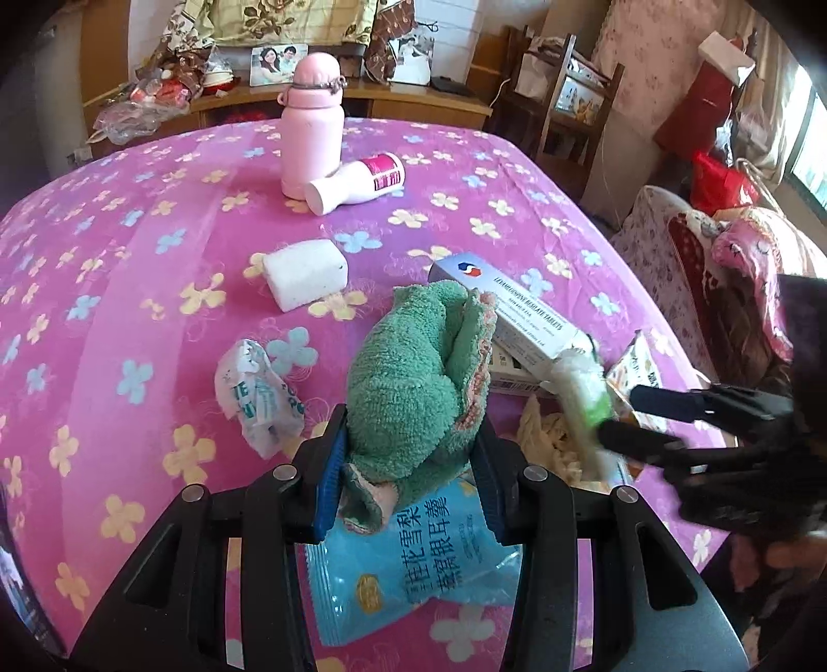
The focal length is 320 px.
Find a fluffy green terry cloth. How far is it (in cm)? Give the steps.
Pixel: (414, 383)
Endpoints: (346, 400), (483, 416)
Span in the image = √((483 - 346)² + (416 - 400)²) = 138 px
Actual span ≈ 4.8 cm
Depth = focal length · actual span / span in the image = 320 · 4.8 / 138 = 11.1 cm
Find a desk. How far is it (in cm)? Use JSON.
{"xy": [155, 217], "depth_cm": 27.3}
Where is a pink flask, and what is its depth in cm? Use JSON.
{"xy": [311, 130], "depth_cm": 25.6}
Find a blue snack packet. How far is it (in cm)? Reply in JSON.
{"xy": [414, 559], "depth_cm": 13.2}
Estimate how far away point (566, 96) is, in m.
0.984
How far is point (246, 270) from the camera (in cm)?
24.7
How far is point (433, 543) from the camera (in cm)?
13.9
